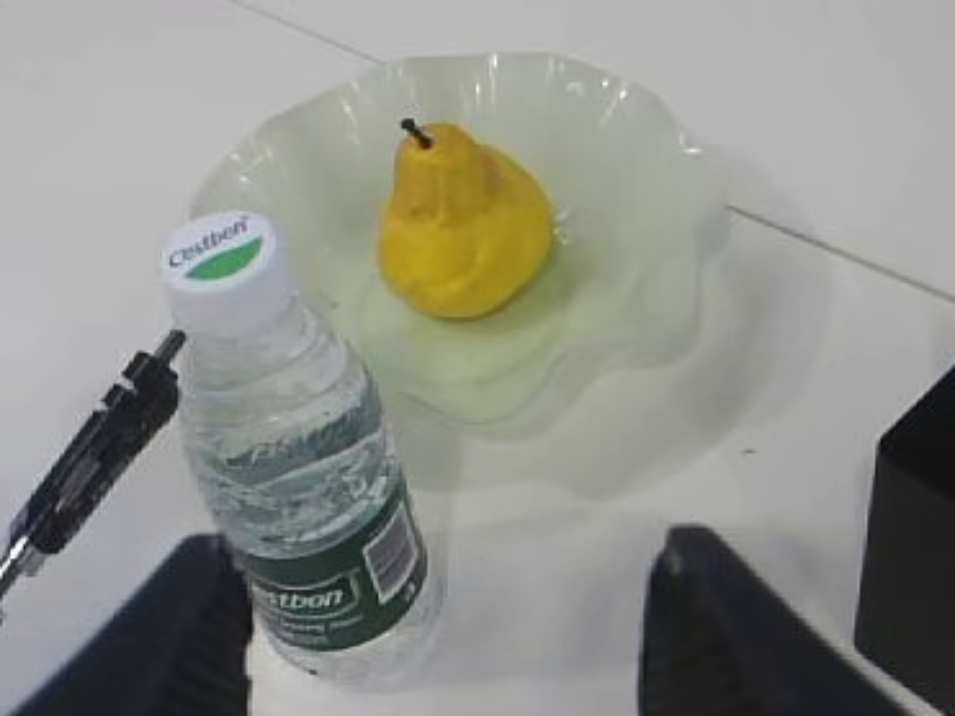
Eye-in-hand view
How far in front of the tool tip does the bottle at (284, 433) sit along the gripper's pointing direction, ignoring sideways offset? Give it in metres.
0.19
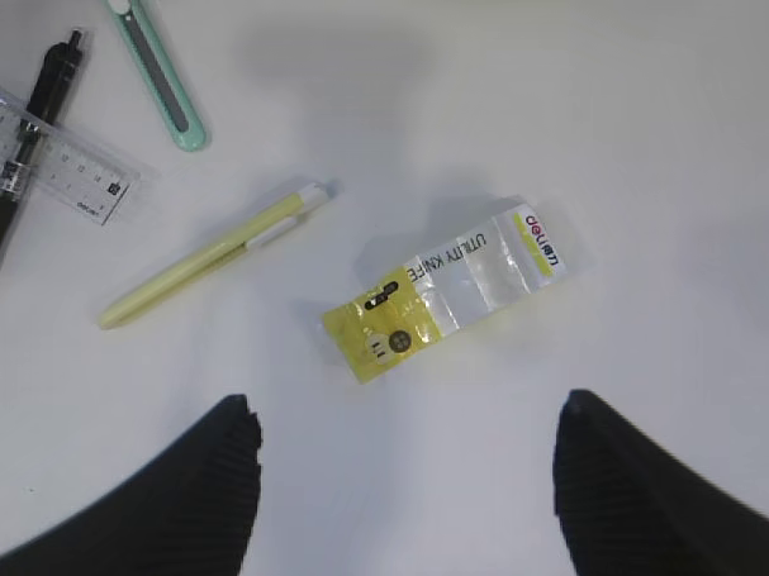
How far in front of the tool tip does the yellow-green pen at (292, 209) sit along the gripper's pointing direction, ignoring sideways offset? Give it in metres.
0.19
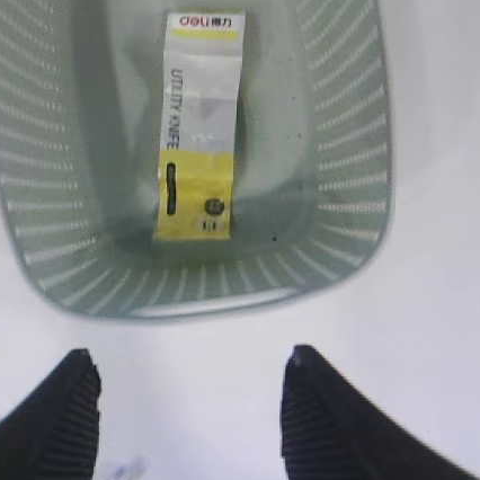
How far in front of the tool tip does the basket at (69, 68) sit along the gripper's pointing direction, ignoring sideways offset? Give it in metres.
0.21
